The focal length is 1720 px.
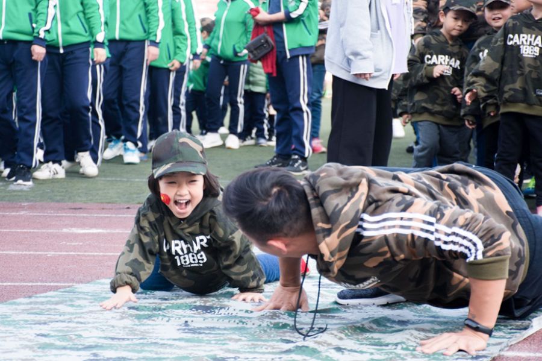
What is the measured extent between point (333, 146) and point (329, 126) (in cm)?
2025

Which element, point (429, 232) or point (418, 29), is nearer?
point (429, 232)

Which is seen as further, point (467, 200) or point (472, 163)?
point (472, 163)

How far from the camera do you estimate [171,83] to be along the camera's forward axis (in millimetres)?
20047

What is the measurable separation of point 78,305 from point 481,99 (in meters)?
5.34

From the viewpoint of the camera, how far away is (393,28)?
35.1 feet

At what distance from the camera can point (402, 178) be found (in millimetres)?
5719

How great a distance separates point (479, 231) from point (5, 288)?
12.5 feet

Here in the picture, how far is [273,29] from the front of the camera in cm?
1557

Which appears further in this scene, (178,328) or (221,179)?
(221,179)

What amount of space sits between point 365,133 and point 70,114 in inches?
226

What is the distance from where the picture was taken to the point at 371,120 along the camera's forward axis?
1044cm

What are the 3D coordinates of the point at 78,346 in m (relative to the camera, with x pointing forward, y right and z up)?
(5.75, -0.64, -0.56)

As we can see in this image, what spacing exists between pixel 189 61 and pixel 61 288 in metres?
13.6

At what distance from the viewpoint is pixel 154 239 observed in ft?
23.7

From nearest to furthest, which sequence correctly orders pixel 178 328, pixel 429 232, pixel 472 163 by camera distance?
1. pixel 429 232
2. pixel 178 328
3. pixel 472 163

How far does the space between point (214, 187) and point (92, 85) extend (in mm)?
10149

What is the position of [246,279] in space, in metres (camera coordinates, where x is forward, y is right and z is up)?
(7.46, -0.11, -0.43)

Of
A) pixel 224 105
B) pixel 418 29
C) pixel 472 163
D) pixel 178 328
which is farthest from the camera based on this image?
pixel 224 105

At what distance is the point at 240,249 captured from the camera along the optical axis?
7.37 m

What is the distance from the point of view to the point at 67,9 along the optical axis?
15.2 meters

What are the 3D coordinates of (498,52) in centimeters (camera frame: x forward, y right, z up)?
(1151, 152, 86)

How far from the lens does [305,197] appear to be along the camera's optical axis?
5.25 m
